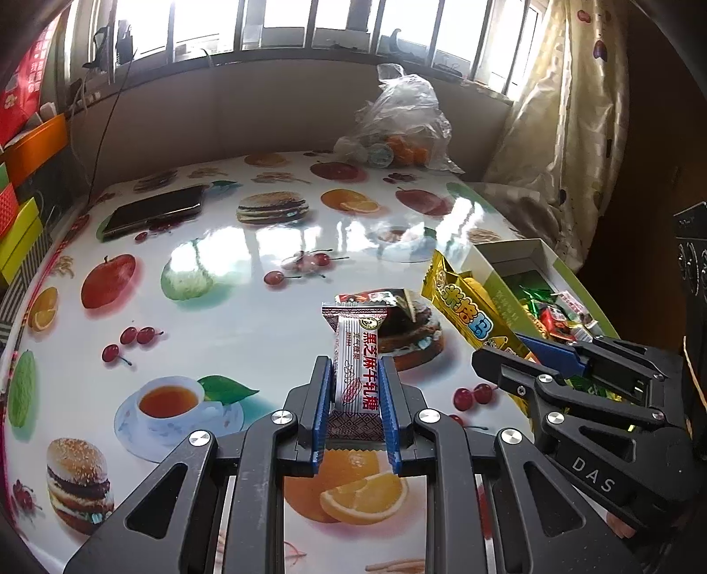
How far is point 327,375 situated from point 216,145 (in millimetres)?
526

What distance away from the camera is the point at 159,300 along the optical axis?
0.679 feet

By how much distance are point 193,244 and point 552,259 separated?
1.455ft

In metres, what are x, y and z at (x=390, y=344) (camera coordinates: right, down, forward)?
(0.031, 0.038, 0.212)

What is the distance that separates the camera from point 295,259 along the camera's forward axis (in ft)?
0.863

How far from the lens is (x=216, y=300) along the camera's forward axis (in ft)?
0.713

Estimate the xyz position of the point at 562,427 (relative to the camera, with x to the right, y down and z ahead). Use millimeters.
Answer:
(73, 45, 65)

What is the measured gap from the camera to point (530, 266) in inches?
12.18

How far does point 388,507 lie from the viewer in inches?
5.12

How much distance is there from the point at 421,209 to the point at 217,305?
0.975ft

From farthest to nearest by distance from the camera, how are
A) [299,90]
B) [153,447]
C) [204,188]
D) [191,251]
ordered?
[299,90] → [204,188] → [191,251] → [153,447]

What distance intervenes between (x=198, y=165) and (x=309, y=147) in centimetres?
22.7

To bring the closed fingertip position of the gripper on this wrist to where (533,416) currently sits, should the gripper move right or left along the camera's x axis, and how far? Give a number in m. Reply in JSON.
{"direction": "right", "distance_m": 0.076}

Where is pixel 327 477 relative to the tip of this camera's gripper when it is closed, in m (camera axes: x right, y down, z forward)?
(-0.015, 0.076, 0.010)

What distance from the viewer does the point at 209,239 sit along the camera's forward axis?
0.887 ft

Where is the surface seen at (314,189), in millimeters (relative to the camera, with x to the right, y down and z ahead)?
(-54, -154, 367)

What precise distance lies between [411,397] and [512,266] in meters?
0.292

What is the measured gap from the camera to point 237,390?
0.556 feet

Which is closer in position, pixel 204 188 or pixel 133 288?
pixel 133 288

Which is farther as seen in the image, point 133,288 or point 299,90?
point 299,90

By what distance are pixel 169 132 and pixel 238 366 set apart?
490 mm

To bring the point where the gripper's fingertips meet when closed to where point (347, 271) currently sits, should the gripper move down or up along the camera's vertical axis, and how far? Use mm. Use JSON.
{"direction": "up", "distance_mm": 59}

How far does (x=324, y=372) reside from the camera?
105 mm

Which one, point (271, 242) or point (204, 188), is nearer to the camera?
point (271, 242)

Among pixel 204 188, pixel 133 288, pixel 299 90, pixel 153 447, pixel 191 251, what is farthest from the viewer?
pixel 299 90

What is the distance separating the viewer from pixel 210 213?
0.303 m

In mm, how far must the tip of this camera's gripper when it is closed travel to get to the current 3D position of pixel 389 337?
91
